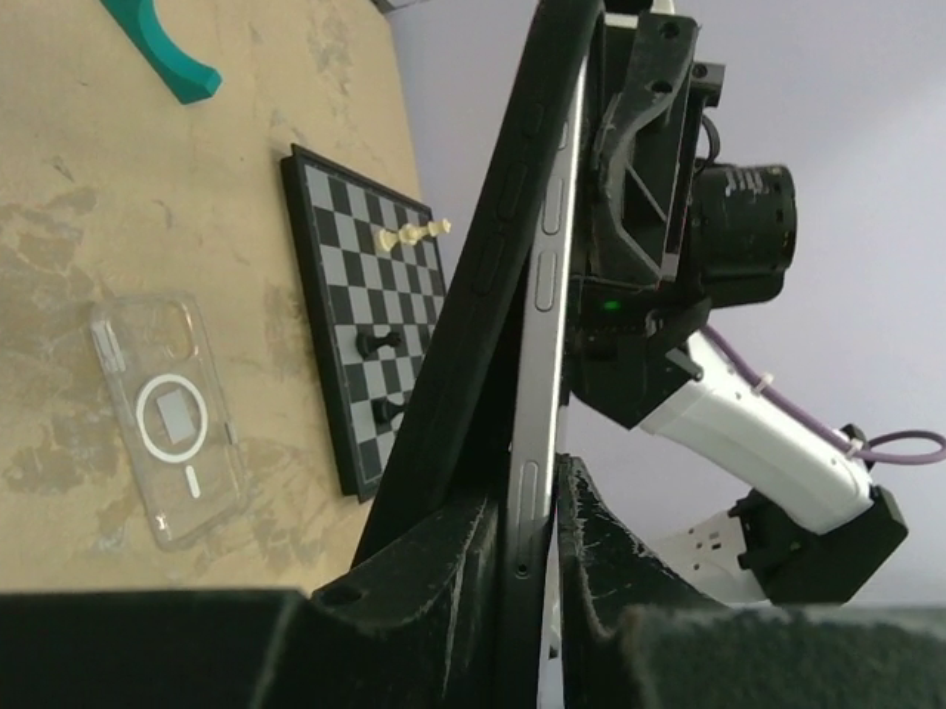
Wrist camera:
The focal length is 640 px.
[request] How far are the pincers' tips from the black phone case @ (485, 281) (inches)? Use a full sentence.
[reply] Measured from the fingertips, the black phone case @ (485, 281) is 2 inches away.
